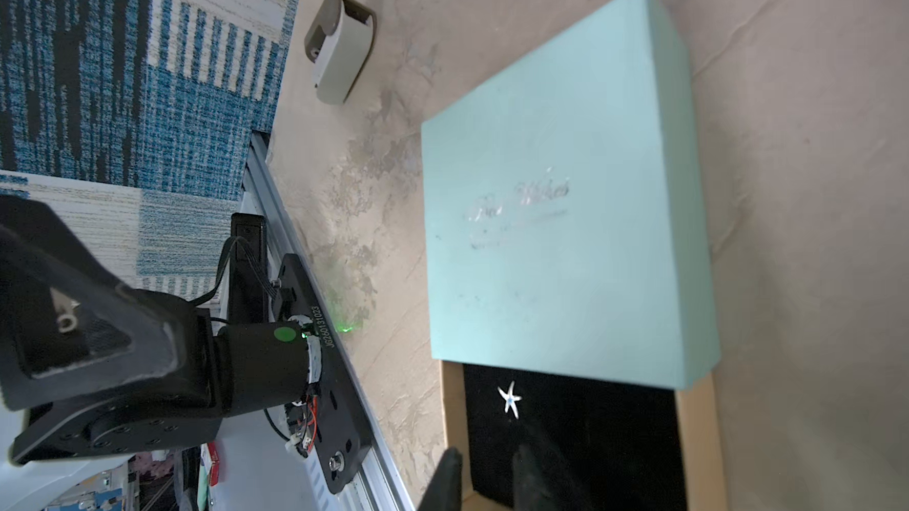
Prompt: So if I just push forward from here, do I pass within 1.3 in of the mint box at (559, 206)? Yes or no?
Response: No

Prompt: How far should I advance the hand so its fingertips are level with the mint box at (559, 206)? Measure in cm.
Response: 3.2

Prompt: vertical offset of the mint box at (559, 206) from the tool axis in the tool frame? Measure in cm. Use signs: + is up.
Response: 6.0

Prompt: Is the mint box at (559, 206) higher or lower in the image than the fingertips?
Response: Higher

